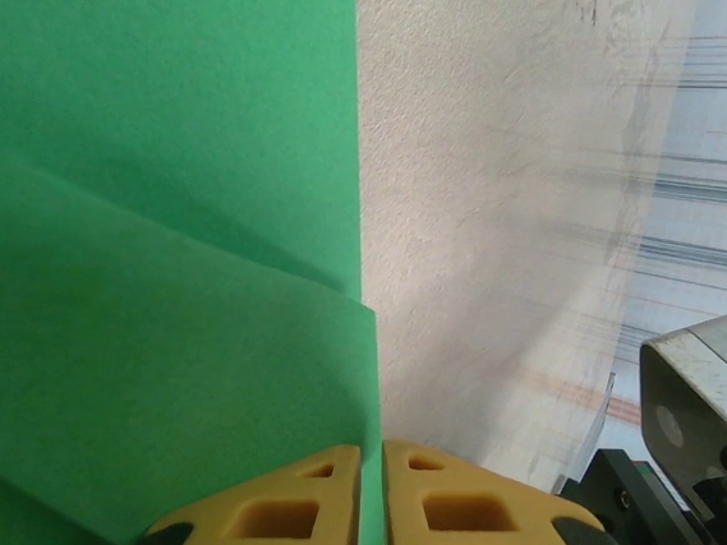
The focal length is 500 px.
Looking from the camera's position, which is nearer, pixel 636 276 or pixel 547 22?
pixel 547 22

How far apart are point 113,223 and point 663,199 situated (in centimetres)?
62.1

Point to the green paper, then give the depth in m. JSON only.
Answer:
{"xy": [151, 296], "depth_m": 0.057}

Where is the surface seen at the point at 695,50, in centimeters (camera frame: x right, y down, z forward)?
(33.4, -22.3, 49.9)

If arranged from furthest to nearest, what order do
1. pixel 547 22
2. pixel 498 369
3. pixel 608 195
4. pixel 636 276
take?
pixel 636 276, pixel 608 195, pixel 498 369, pixel 547 22

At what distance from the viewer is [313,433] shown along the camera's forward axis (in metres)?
0.085

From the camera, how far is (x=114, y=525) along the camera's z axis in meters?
0.061

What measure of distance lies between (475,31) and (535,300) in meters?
0.136

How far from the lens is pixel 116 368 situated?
0.056 m

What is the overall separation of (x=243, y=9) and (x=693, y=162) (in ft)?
1.963

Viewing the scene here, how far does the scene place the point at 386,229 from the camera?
0.344 feet

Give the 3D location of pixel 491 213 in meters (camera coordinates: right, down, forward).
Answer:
(0.039, -0.018, 0.152)

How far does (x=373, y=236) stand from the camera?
0.334 feet

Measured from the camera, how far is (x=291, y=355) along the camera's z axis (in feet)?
0.250

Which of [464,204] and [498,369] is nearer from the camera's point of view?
[464,204]

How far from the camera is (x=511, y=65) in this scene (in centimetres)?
14.0

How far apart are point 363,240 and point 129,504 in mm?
59

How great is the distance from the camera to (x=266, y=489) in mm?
72
